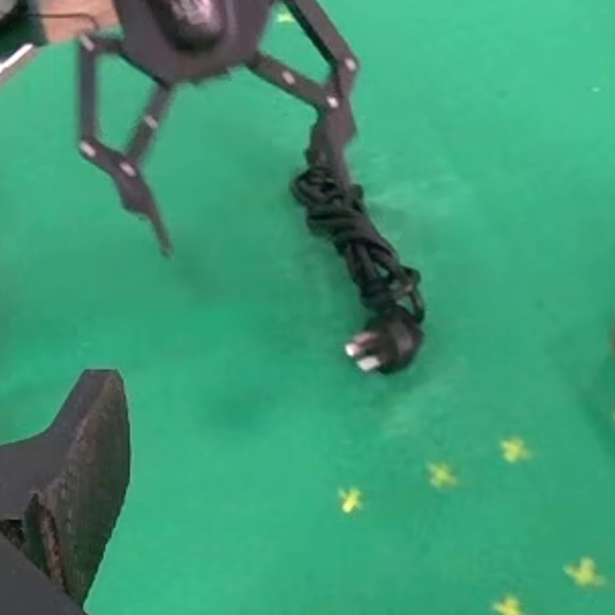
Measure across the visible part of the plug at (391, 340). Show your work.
Physical size ≈ 4.5 cm
Opposite edges: (362, 370), (415, 317)
Apparent size = √((415 − 362)² + (370 − 317)²) = 75 px
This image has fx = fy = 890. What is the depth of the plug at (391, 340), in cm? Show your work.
Distance = focal length × physical size / apparent size = 890 × 4.5 / 75 = 53.4 cm
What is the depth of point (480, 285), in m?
0.565
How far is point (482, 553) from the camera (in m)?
0.450
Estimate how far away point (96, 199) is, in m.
0.628
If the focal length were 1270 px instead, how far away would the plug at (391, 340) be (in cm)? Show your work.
Distance = focal length × physical size / apparent size = 1270 × 4.5 / 75 = 76.2 cm
